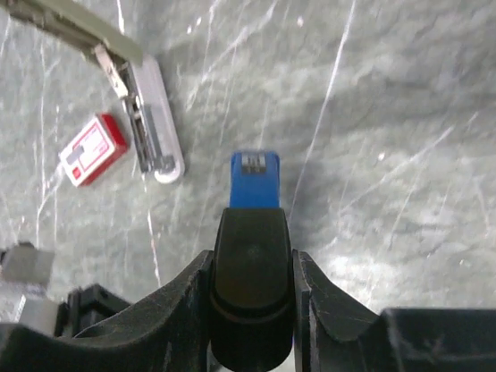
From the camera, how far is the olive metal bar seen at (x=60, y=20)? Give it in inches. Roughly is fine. 10 inches
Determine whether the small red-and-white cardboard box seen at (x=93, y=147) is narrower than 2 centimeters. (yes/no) no
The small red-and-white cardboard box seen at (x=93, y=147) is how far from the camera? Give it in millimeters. 351 millimeters
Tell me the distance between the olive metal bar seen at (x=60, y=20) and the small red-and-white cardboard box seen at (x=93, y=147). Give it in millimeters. 122 millimeters
